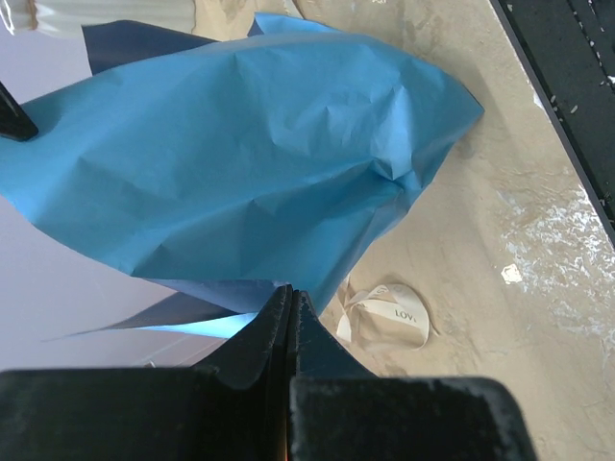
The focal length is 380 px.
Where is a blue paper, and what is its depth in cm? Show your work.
Position in the image: (255, 157)
Edges: (27, 111), (424, 187)
Apparent size = √((424 − 27)² + (187 − 111)²) = 404 px
True size ≈ 26.3 cm
Distance from the camera = focal length × true size / apparent size = 380 × 26.3 / 404 = 24.7 cm
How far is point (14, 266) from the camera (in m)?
0.647
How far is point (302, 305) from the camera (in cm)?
11.9
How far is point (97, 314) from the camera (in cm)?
69.5
